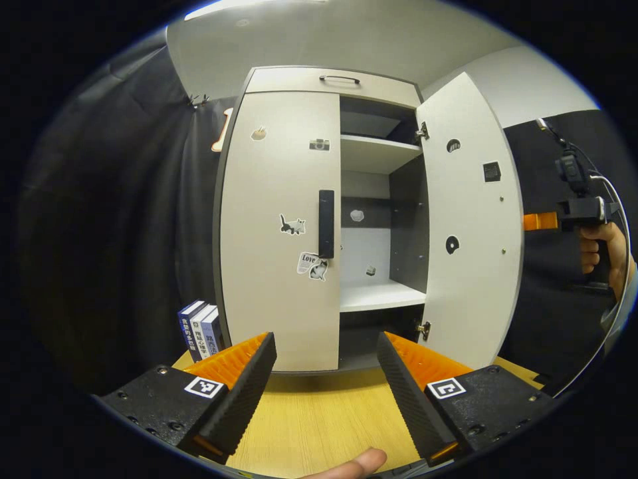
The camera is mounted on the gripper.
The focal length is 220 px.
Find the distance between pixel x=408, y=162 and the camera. 22.7 inches.
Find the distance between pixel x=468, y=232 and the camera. 13.0 inches.
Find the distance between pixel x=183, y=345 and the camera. 27.1 inches.
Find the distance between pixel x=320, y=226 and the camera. 15.6 inches.
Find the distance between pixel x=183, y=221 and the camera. 31.3 inches.
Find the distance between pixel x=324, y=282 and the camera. 16.9 inches.
